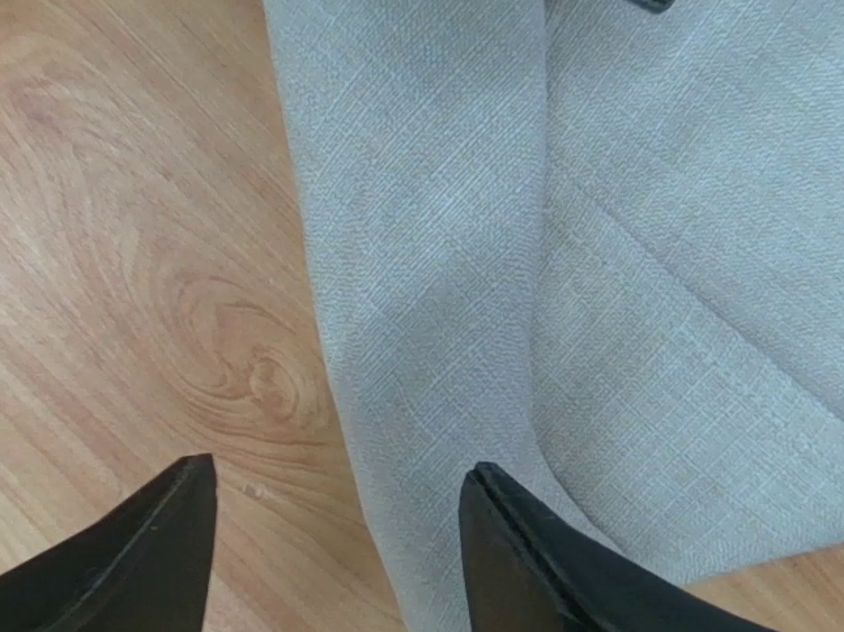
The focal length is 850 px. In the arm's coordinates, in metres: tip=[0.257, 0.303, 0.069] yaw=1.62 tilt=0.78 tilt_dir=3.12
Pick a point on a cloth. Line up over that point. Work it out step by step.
Cloth: at (728, 235)
Where the gripper would land: (321, 433)
Gap right in the picture ≈ 0.096 m
Gap up in the picture ≈ 0.046 m
Picture right, in the arm's axes = (cos(yaw), sin(yaw)) = (cos(1.62), sin(1.62)) = (-0.049, 0.999)
Picture up, in the arm's axes = (-sin(yaw), cos(yaw)) = (-0.999, -0.049)
Move = gap right × picture right + gap up × picture up = 0.096 × (-0.049, 0.999) + 0.046 × (-0.999, -0.049) = (-0.051, 0.094) m
New position = tip + move = (0.257, 0.303) + (-0.051, 0.094) = (0.206, 0.397) m
Length of the move = √((-0.051)² + 0.094²) = 0.107 m
Lined up to begin with (within 0.02 m)? 0.107 ≥ 0.02, so no
